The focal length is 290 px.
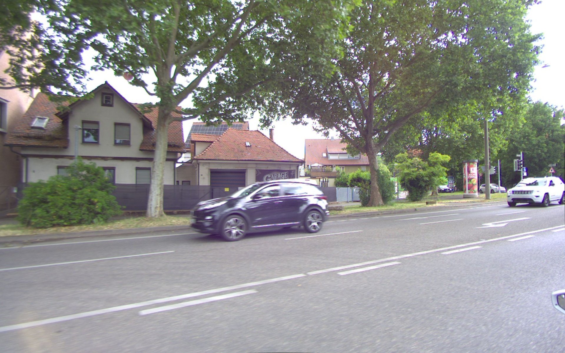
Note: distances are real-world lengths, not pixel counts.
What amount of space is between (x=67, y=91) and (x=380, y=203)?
18.8 m

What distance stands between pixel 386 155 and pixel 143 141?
39.1 metres

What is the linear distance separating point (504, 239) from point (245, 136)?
941 inches

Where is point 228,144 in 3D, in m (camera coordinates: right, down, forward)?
(-5.26, -3.02, 27.05)

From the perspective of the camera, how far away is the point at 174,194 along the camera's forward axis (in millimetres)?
17676

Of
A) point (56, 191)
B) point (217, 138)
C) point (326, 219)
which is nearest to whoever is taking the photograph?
point (326, 219)

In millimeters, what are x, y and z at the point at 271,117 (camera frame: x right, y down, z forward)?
(-1207, -5358, 26289)

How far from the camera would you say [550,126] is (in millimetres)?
48512

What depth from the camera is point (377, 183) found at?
2077 cm

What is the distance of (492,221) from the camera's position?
1063 cm

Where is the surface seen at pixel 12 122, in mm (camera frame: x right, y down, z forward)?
(-16664, -3289, 17751)

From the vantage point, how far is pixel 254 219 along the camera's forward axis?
826cm

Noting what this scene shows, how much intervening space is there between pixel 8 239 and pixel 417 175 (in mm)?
29671

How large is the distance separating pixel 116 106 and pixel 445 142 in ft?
110

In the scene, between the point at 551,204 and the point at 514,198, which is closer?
the point at 551,204

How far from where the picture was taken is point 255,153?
27.0 meters

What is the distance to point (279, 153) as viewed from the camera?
28.0 m

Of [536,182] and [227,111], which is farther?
[536,182]

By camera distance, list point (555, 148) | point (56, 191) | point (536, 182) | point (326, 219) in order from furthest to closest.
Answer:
point (555, 148) → point (536, 182) → point (56, 191) → point (326, 219)

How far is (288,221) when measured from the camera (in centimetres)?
886

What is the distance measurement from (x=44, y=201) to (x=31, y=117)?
10.2 meters

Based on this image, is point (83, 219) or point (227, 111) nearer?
point (83, 219)

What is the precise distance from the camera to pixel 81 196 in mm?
10523
